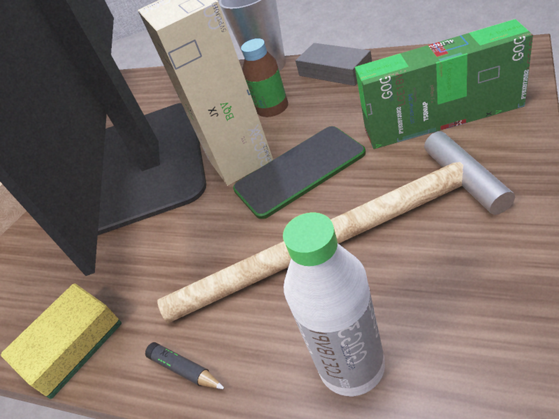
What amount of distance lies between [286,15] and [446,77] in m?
2.35

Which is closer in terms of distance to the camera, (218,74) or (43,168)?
(43,168)

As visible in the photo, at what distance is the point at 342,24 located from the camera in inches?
96.22

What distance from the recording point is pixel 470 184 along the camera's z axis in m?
0.47

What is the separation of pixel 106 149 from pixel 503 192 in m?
0.52

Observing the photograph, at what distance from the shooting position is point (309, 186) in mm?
546

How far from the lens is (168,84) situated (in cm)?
80.3

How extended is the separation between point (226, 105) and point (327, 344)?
0.980 ft

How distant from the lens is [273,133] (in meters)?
0.64

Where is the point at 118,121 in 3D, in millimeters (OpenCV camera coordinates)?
(-191, -104, 586)

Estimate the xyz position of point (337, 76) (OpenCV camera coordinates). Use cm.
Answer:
(8.0, -18.2, 67.4)

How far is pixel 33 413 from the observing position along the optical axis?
4.497ft

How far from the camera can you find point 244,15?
26.18 inches

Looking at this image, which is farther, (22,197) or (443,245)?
(443,245)

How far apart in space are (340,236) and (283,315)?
0.09 metres

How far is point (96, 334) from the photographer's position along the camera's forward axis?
18.40 inches

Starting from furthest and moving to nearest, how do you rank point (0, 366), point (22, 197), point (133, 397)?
point (0, 366) → point (133, 397) → point (22, 197)
